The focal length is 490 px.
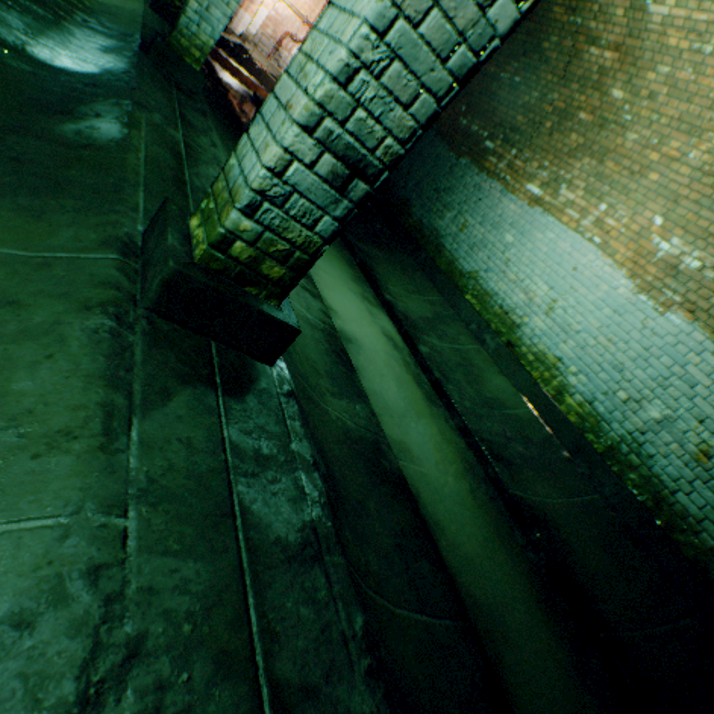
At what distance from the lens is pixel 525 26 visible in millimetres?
8016

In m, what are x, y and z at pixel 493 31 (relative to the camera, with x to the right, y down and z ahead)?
(0.46, -1.11, 1.70)

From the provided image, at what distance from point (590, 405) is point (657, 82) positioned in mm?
3961

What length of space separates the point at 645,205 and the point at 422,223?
3.92 m

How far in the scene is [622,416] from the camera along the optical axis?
17.7 ft

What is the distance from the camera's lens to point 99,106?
11.6 feet

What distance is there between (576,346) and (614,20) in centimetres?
418

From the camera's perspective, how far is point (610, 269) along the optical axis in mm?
6154

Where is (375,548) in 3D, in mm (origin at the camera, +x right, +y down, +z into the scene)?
(81, 895, 2251)

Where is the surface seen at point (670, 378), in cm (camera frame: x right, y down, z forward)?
(328, 23, 521)

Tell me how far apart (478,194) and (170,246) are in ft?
24.4

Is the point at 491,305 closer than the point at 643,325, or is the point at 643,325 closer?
the point at 643,325

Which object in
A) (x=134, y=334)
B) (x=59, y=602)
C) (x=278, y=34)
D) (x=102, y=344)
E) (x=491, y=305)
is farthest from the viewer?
(x=278, y=34)

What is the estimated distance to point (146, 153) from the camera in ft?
10.3

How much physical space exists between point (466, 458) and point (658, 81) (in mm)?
5154

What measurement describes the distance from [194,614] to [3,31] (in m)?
5.07

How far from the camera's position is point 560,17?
285 inches

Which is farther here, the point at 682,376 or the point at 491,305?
the point at 491,305

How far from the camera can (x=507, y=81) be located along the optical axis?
8549 mm

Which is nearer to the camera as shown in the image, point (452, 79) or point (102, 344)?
point (102, 344)

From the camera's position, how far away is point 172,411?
154 cm

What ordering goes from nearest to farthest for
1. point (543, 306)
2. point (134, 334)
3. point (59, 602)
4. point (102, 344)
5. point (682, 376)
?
point (59, 602) < point (102, 344) < point (134, 334) < point (682, 376) < point (543, 306)

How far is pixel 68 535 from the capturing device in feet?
3.45
